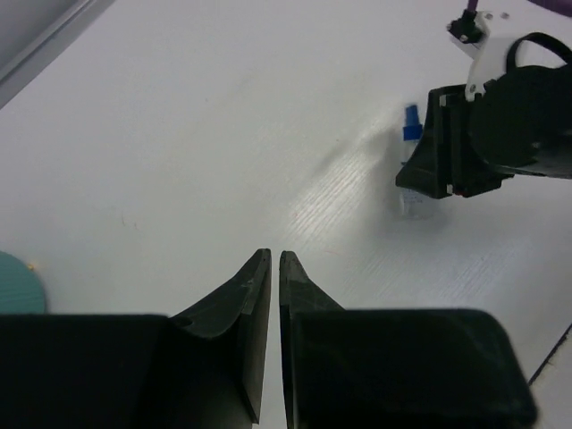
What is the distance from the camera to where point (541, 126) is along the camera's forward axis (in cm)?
18.4

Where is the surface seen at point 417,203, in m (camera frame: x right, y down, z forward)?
(0.156, -0.019, 0.421)

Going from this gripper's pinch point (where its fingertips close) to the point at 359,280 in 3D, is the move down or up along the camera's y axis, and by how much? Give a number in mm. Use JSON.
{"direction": "down", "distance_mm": 55}

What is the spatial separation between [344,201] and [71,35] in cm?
42.8

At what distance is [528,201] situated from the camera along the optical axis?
1.394ft

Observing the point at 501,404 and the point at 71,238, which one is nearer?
the point at 501,404

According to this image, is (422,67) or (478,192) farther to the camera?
(422,67)

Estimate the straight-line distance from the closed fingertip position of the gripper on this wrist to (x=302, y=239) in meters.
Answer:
0.267

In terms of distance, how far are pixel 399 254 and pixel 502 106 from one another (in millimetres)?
238

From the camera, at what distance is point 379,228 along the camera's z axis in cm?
41.8

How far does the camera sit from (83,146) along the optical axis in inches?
16.84

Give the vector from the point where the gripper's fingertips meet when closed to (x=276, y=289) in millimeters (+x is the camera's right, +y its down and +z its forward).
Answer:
(3, 3, -51)

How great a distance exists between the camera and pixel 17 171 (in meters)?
0.422

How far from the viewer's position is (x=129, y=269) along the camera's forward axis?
0.408 meters

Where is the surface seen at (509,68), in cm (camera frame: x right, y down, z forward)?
(17.2, -11.7, 26.8)

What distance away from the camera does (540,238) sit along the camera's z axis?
16.49 inches

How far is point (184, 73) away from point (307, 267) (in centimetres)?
28.9

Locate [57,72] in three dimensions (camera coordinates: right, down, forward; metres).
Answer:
(-0.295, -0.187, 0.441)

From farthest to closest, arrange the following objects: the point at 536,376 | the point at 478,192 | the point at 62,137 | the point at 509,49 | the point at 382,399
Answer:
the point at 62,137 > the point at 536,376 > the point at 478,192 > the point at 509,49 > the point at 382,399

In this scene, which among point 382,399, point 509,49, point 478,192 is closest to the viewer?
point 382,399

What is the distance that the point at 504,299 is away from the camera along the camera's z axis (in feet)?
1.339

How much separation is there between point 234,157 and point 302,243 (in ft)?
0.438

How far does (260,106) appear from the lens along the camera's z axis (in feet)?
1.435

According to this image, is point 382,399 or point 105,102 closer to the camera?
point 382,399

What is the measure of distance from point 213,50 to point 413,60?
0.259m

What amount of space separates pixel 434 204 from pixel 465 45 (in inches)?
7.44

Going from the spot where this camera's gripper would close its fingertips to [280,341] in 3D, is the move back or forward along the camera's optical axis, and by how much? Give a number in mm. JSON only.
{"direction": "back", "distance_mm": 106}
